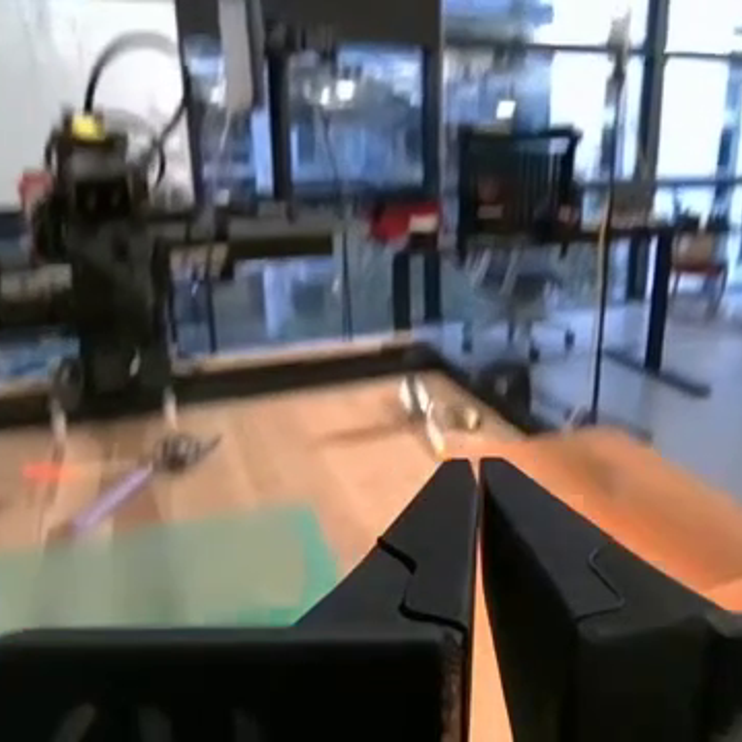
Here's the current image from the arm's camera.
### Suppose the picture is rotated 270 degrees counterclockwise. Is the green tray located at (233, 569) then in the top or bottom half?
top

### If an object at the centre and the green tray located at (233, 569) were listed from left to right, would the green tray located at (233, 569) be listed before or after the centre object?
before

